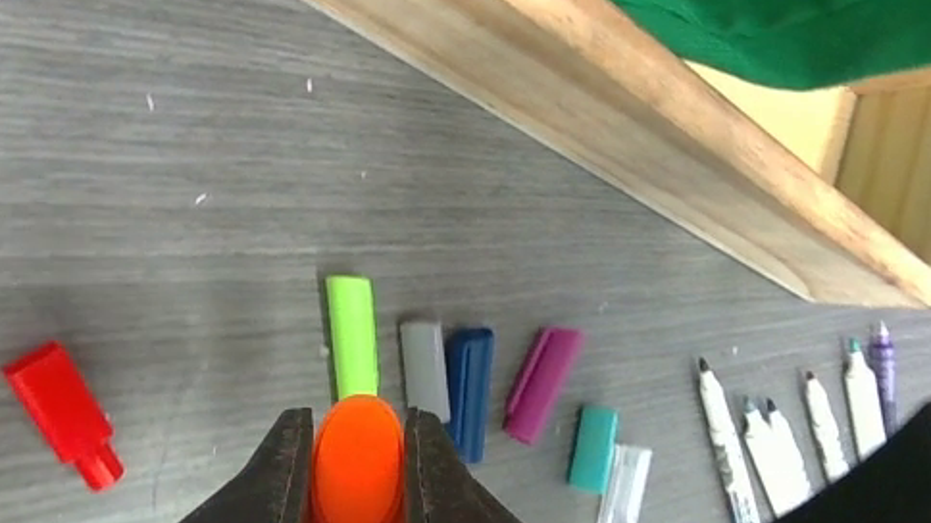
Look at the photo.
**What's the span of the red cap at (64, 412) along its longest direction, in millimeters?**
36

**The red cap at (64, 412) width, in millimeters?**
13

**Of the orange pen cap at (362, 498) and the red cap at (64, 412), which is a longer way from the camera?**
red cap

